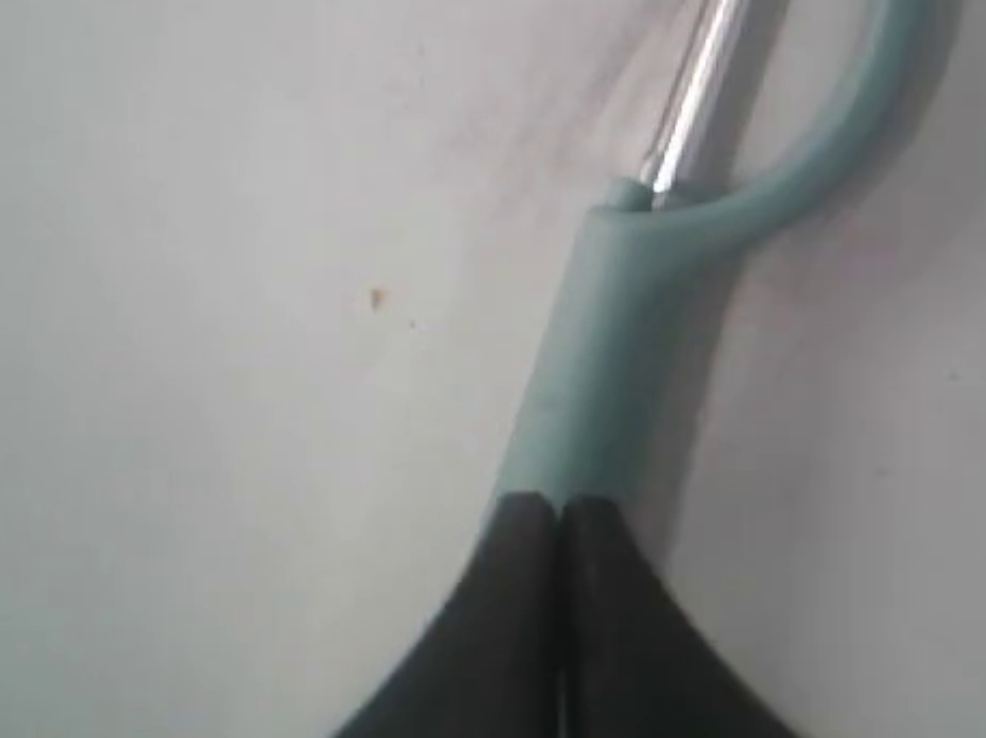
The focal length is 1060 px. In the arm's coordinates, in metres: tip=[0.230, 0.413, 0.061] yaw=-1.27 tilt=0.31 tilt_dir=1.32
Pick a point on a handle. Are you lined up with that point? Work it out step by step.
Handle: at (579, 443)
Going straight down, the gripper lands at: (602, 496)
Gap right in the image ≈ -0.003 m
Gap up in the image ≈ 0.008 m
Image right, in the arm's axes = (cos(yaw), sin(yaw)) = (cos(-1.27), sin(-1.27)) = (0.296, -0.955)
Image up, in the arm's axes = (-sin(yaw), cos(yaw)) = (0.955, 0.296)
Move = gap right × image right + gap up × image up = -0.003 × (0.296, -0.955) + 0.008 × (0.955, 0.296) = (0.007, 0.005) m
New position = tip + move = (0.230, 0.413) + (0.007, 0.005) = (0.237, 0.418) m
Length of the move = √(0.007² + 0.005²) = 0.009 m
Lined up (within 0.02 m)? 0.009 < 0.02, so yes
